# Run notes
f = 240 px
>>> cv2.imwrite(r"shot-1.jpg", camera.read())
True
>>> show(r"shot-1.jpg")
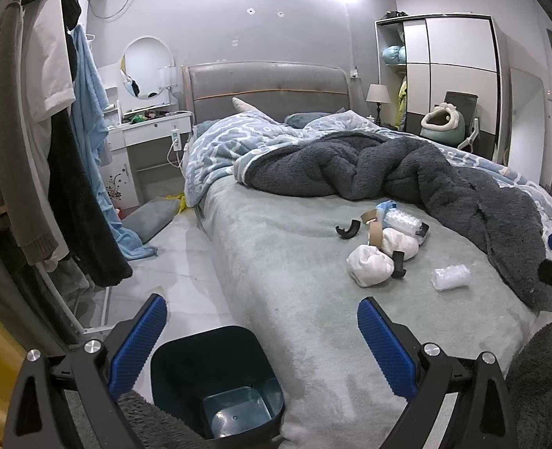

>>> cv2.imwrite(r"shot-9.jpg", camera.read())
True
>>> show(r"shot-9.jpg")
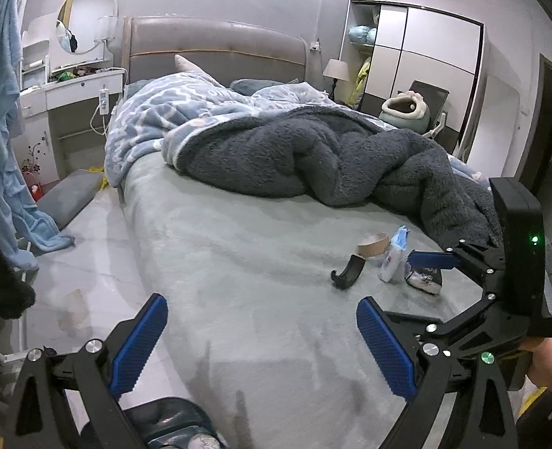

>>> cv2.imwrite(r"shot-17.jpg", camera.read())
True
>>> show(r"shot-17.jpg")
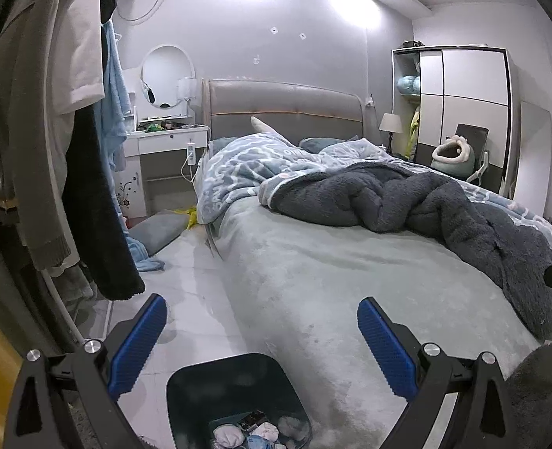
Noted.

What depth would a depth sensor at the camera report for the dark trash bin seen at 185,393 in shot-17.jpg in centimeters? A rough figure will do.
around 36cm
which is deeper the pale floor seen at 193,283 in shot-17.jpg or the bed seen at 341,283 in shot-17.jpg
the pale floor
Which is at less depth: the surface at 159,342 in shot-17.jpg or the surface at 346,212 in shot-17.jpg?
the surface at 346,212 in shot-17.jpg
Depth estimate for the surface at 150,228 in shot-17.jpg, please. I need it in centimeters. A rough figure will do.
around 133cm
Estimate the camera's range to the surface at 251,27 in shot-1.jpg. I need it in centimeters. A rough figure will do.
around 154cm
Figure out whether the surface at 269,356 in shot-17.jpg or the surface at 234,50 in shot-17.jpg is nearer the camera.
the surface at 269,356 in shot-17.jpg
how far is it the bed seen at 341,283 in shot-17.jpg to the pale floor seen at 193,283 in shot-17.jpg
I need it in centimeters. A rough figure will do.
around 83cm
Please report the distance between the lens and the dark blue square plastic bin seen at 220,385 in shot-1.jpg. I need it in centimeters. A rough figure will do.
around 52cm
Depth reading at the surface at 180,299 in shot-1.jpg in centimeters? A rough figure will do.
around 87cm
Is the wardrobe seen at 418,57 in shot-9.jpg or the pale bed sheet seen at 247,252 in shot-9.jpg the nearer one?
the pale bed sheet
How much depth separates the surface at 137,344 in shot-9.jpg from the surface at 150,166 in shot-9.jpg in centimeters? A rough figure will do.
around 41cm
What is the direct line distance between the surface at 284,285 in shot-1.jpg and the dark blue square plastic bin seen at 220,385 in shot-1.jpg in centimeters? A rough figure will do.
around 40cm
